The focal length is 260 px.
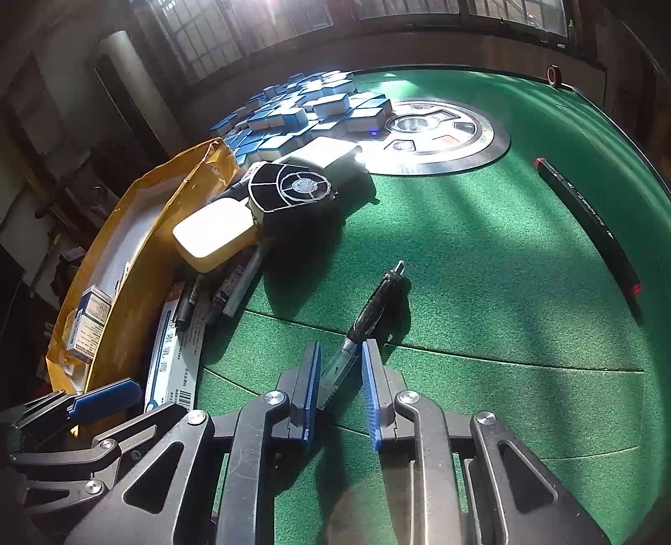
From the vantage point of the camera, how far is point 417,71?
0.429 metres

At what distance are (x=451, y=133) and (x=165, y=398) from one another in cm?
35.0

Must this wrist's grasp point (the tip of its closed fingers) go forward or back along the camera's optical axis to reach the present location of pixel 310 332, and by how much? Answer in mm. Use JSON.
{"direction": "forward", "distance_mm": 20}

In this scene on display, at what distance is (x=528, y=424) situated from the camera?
86 millimetres

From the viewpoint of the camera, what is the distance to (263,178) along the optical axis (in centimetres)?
18.0

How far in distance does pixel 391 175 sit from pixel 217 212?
15.1cm

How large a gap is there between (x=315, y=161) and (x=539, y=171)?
0.207m

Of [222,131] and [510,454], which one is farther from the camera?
[222,131]

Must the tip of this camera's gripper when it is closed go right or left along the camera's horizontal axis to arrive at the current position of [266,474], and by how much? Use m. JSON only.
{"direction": "left", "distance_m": 0.019}

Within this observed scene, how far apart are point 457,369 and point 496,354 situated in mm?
23

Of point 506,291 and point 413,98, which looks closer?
point 506,291

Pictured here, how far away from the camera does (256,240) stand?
0.190 meters

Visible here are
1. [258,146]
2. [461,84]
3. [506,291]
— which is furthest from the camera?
[461,84]

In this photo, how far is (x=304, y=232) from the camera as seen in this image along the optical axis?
0.197 meters

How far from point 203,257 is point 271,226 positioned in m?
0.052

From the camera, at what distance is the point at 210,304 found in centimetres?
17.7

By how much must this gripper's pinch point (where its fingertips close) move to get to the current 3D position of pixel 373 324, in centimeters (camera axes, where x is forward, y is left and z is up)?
(0.4, -1.8, 1.5)

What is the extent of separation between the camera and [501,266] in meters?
0.136

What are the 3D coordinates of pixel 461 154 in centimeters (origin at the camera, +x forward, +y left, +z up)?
(20.4, -12.0, 12.4)

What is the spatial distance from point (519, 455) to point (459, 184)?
19.5 cm

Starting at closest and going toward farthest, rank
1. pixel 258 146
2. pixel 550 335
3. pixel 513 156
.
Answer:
1. pixel 550 335
2. pixel 513 156
3. pixel 258 146

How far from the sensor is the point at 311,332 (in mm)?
149

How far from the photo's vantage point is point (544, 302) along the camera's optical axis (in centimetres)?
11.5

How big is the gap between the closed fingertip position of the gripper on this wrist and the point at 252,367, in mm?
57

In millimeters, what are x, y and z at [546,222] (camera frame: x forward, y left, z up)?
(141, -156, 45)

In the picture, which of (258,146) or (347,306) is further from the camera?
(258,146)

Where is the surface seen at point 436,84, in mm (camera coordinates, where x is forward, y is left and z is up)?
(350, -187, 376)
